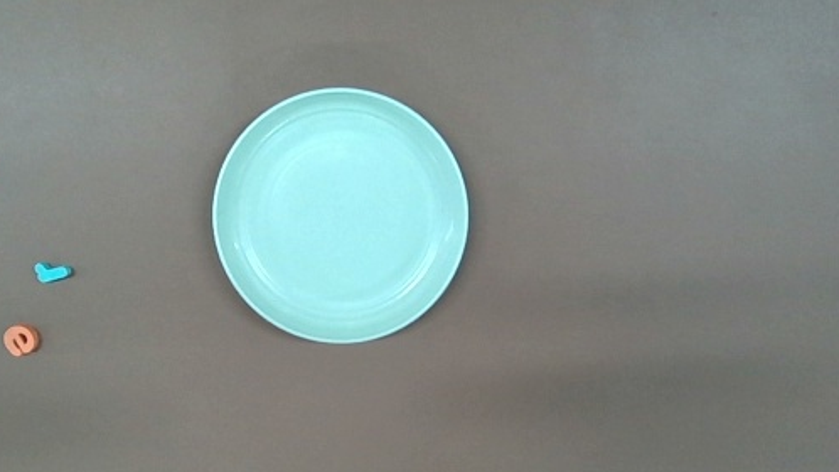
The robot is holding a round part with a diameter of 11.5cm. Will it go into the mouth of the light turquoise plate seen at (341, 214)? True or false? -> True
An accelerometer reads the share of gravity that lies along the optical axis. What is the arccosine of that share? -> Approximately 8°
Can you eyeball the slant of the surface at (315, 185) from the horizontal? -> Approximately 2°
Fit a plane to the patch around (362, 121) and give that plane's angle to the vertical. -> Approximately 67°
